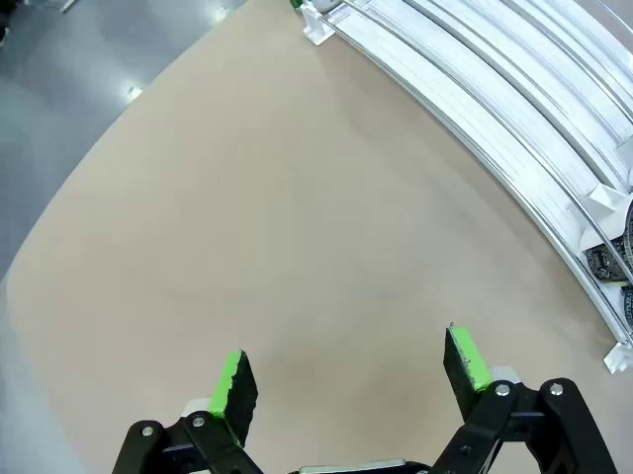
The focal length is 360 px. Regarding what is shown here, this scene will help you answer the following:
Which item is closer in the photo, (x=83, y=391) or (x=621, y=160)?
(x=621, y=160)

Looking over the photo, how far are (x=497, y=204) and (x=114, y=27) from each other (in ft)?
7.145

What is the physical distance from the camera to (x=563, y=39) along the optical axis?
0.730ft

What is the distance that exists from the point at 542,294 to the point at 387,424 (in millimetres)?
143

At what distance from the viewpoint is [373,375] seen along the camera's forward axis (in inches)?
9.19

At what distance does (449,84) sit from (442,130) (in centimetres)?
3.8

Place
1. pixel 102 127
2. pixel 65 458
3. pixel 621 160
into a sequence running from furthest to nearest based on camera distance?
1. pixel 102 127
2. pixel 65 458
3. pixel 621 160

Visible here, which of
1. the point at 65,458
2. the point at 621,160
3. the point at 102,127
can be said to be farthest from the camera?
the point at 102,127

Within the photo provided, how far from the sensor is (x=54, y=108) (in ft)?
5.070

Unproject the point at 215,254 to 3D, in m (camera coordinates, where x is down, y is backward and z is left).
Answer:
(0.010, -0.267, 0.077)

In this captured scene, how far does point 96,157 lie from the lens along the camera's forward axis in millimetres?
308

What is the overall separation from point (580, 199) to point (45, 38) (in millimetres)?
3020

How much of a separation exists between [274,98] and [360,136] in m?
0.079

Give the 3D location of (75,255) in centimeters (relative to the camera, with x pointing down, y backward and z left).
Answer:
(1.4, -30.0, 23.9)

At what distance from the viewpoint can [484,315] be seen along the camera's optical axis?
223 millimetres

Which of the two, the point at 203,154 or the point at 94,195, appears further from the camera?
the point at 94,195

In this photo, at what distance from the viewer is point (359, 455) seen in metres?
0.228

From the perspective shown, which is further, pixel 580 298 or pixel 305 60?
pixel 305 60

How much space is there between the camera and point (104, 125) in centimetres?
142.1

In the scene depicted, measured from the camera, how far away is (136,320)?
0.276 metres

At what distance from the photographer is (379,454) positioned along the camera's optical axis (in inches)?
8.86

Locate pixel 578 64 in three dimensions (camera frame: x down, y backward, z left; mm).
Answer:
(-151, -218, -223)

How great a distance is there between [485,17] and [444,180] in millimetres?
157
